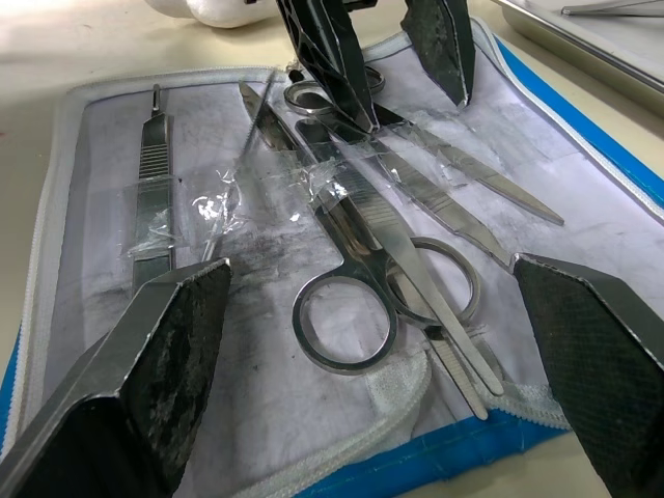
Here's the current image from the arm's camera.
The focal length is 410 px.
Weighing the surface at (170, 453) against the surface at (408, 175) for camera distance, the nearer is the surface at (170, 453).
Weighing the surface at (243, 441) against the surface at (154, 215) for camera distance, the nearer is the surface at (243, 441).
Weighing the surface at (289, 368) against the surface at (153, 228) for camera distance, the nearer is the surface at (289, 368).
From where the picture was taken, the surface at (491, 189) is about 12 cm away.
